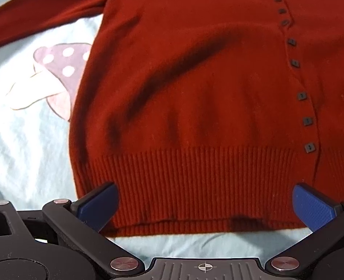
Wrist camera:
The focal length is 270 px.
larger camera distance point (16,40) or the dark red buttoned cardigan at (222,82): Point (16,40)
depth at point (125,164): 246 mm
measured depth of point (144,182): 239 mm
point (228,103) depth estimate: 260 mm
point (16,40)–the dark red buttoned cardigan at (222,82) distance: 324 mm
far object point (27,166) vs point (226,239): Point (27,166)
